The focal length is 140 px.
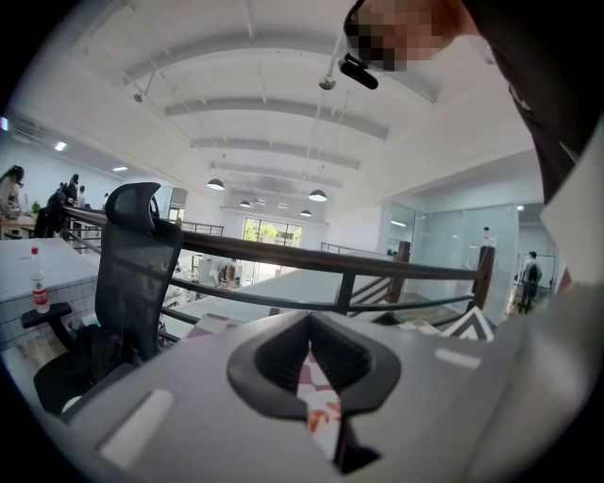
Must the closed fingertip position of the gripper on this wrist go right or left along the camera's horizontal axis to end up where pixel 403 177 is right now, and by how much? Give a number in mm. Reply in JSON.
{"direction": "right", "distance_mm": 1907}

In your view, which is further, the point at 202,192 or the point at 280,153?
the point at 202,192

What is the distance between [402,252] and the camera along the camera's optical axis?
2102 millimetres

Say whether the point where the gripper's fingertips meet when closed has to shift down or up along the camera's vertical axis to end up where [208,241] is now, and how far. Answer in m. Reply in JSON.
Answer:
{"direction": "up", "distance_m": 0.050}

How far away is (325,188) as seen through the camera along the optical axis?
222.04 inches

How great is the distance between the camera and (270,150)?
145.53 inches

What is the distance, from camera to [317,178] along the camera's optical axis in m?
5.186

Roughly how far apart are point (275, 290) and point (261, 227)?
422.3 cm

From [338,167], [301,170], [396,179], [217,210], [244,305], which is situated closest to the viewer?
[244,305]

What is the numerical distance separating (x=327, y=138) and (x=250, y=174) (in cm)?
352.0

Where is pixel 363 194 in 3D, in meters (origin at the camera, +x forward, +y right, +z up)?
(3.772, 1.674, 1.321)

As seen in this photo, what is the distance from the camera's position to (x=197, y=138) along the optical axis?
3.236 metres

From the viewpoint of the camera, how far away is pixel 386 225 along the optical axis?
3223mm

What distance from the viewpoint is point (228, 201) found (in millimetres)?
5714

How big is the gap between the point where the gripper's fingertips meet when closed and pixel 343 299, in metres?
0.515

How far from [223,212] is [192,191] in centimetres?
152.6

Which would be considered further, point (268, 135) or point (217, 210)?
point (217, 210)

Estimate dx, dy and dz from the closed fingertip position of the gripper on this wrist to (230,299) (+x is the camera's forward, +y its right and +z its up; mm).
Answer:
(415, -313, -188)

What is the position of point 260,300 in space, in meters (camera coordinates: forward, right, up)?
(0.544, -0.179, -0.243)

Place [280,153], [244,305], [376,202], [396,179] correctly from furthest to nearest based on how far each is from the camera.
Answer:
1. [280,153]
2. [376,202]
3. [396,179]
4. [244,305]

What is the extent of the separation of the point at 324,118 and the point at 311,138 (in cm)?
67.9

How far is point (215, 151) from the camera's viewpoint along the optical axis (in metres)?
3.785

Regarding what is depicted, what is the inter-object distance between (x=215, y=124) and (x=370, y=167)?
4347mm

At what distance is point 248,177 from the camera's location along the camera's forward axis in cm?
540.9

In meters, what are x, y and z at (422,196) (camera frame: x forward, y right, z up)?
(2.976, 3.029, 1.151)

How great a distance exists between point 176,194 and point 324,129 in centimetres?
528.6

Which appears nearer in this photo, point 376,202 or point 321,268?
point 321,268
